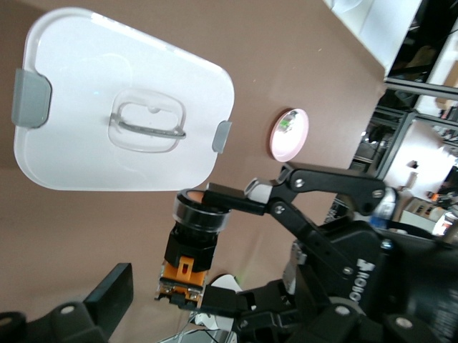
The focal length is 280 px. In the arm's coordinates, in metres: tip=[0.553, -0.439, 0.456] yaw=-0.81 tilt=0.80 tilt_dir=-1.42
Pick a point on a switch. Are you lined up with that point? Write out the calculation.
Switch: pixel (192, 242)
Where the gripper would land, going straight down: (202, 267)
Error right in the picture ≈ 0.001 m
Error up in the picture ≈ 0.014 m
Picture right, in the arm's axes = (cos(yaw), sin(yaw)) = (cos(-0.81), sin(-0.81)) = (0.689, -0.724)
Picture up, in the arm's axes = (-sin(yaw), cos(yaw)) = (0.724, 0.689)
Move = error right * picture right + error up * picture up = 0.001 * (0.689, -0.724) + 0.014 * (0.724, 0.689) = (0.011, 0.009) m
New position = tip + move = (0.553, -0.439) + (0.011, 0.009) = (0.564, -0.430) m
Distance to move = sqrt(0.011^2 + 0.009^2) = 0.014 m
Lined up (within 0.02 m)? 0.014 < 0.02, so yes
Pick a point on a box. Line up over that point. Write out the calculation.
Box: pixel (86, 136)
Where the gripper would land, going straight down: (202, 267)
Error right in the picture ≈ 0.015 m (as if seen from straight overhead; perspective puts the point's pixel left of the landing spot)
Error up in the picture ≈ 0.000 m
Picture right, in the arm's axes = (cos(yaw), sin(yaw)) = (cos(-0.81), sin(-0.81)) = (0.689, -0.724)
Picture up, in the arm's axes = (-sin(yaw), cos(yaw)) = (0.724, 0.689)
Move = error right * picture right + error up * picture up = 0.015 * (0.689, -0.724) + 0.000 * (0.724, 0.689) = (0.010, -0.011) m
New position = tip + move = (0.553, -0.439) + (0.010, -0.011) = (0.563, -0.450) m
Distance to move = sqrt(0.010^2 + (-0.011)^2) = 0.015 m
Lined up before the move (within 0.02 m)? 0.015 < 0.02, so yes
